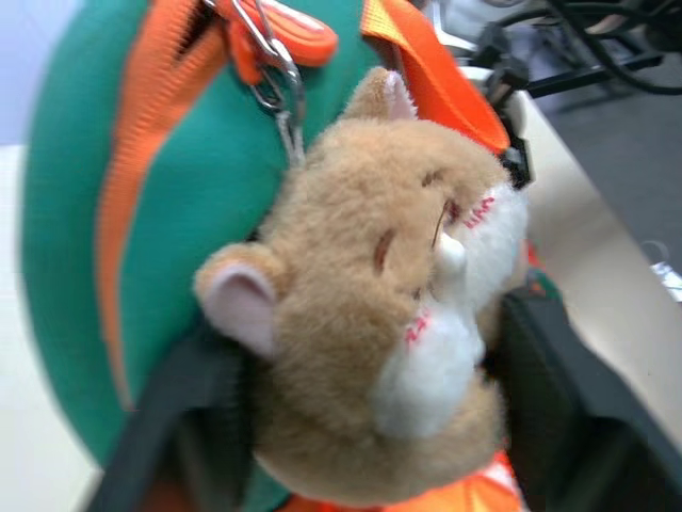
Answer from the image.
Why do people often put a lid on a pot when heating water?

A lid keeps heat in, so the water boils sooner.

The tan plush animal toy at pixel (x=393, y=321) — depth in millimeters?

66

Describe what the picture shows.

A close-up of a tan and white plush animal in front of a green bag with orange trim, with dark gripper fingers on either side of the toy.

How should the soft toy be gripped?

Gently, around its body, without tugging the clip.

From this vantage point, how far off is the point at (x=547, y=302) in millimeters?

77

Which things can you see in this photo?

I can see a plush animal, a green and orange bag with a metal clip, a pale surface, dark gripper fingers and some black cables.

